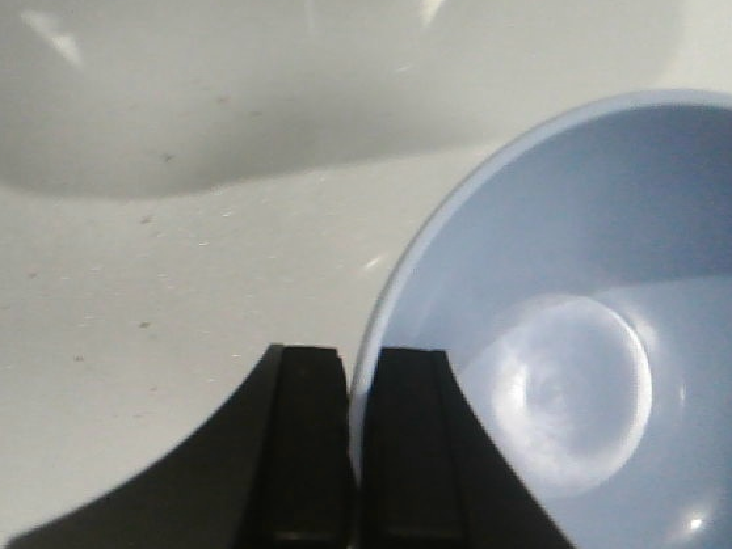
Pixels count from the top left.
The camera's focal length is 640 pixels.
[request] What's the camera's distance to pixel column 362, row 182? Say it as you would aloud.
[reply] Twenty-four centimetres
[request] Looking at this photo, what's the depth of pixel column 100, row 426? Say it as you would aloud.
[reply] Twenty-three centimetres
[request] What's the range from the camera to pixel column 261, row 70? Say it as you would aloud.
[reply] Twenty-four centimetres
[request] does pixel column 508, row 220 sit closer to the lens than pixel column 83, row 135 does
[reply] Yes
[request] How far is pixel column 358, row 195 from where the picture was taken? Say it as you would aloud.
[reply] Twenty-four centimetres
